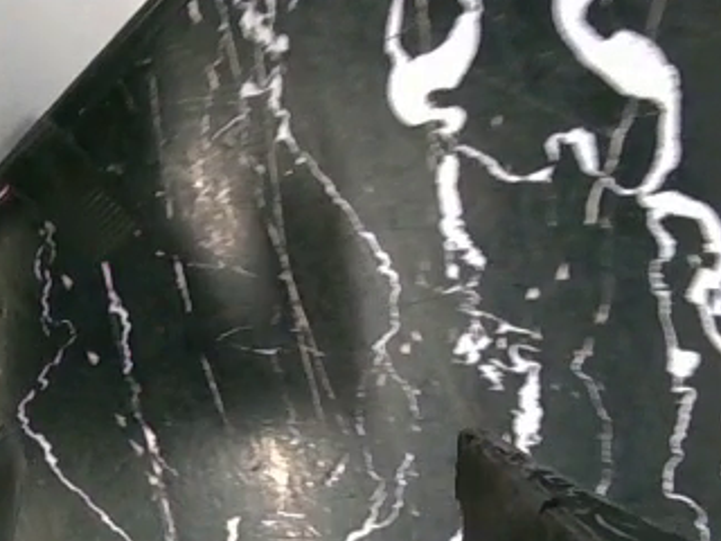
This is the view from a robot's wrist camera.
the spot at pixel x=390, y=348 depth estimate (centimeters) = 19.9
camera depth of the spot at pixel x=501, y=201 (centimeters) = 20.1
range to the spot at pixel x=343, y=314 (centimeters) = 19.5
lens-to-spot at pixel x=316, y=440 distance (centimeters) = 19.8
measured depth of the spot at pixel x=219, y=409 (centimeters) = 19.1
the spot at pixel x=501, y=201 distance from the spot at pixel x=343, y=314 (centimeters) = 4.3
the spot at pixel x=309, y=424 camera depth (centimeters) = 19.7
